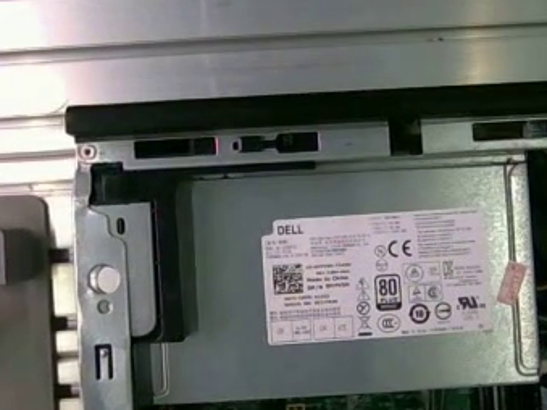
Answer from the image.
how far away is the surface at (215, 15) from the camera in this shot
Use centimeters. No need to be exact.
38 centimeters

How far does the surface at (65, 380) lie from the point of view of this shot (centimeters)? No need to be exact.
37 centimeters

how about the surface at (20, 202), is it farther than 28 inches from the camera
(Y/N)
N

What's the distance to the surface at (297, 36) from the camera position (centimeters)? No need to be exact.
38 centimeters

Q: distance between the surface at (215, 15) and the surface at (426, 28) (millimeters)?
127 millimeters

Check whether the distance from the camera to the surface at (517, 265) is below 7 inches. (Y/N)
N

